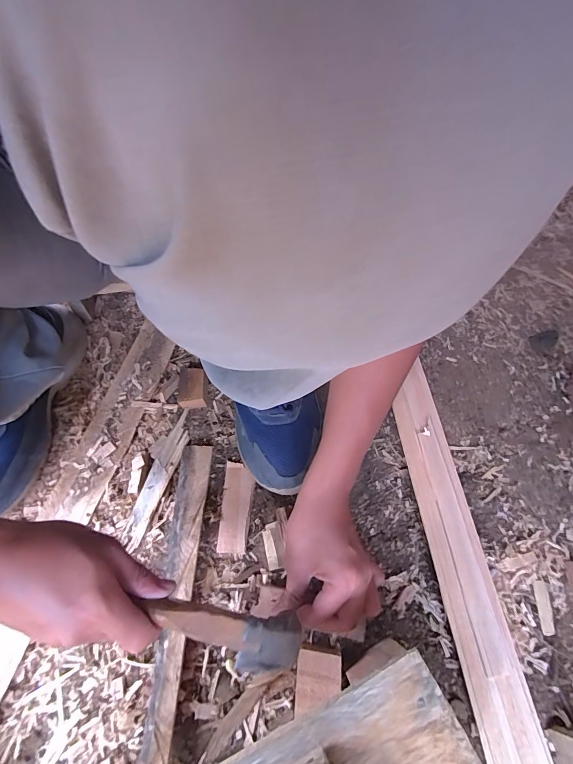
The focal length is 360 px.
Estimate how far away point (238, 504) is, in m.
0.423
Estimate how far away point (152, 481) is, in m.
0.439
